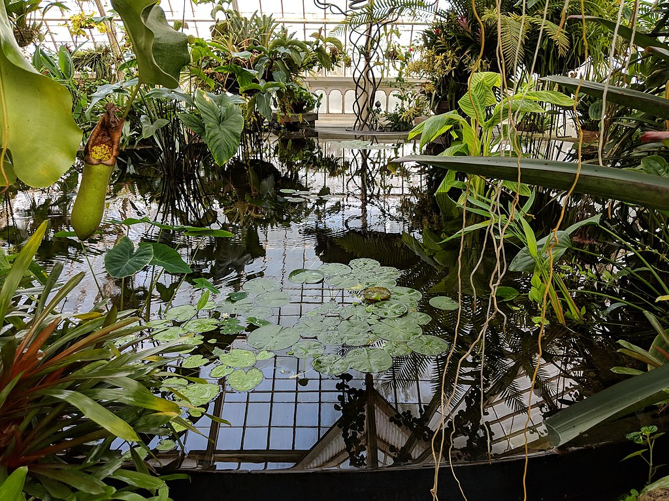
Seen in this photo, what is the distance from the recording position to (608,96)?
1.99 feet

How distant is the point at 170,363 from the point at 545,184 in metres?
1.02

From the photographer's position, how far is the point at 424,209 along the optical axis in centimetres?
264

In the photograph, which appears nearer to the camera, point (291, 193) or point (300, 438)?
point (300, 438)

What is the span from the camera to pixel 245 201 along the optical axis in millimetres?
2764

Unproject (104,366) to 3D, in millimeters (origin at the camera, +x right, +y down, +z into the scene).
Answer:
(-402, 204, 823)

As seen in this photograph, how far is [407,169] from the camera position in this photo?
13.0 ft

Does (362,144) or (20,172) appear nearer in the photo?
(20,172)

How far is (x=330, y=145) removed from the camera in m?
5.03

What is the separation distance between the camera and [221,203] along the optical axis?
2717 millimetres

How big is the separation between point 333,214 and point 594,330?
1.43m

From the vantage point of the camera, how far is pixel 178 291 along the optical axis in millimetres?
1590

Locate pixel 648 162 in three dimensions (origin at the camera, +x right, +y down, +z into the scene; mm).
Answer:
(655, -185, 982)

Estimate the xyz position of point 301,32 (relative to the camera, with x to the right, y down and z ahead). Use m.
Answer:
(-0.74, -4.89, 10.52)

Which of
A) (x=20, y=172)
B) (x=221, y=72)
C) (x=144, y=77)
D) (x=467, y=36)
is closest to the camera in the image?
(x=20, y=172)

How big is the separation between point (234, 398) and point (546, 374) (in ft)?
2.55

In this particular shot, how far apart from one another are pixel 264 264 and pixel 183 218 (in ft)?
2.45

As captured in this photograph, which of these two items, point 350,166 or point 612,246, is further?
point 350,166

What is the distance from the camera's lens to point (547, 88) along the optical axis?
6.81ft

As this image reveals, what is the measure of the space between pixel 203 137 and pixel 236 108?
0.52 meters

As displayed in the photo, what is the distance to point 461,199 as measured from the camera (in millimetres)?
1906

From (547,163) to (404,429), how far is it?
712 mm

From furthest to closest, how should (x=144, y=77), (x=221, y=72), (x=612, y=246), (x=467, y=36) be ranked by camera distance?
(x=221, y=72), (x=467, y=36), (x=612, y=246), (x=144, y=77)
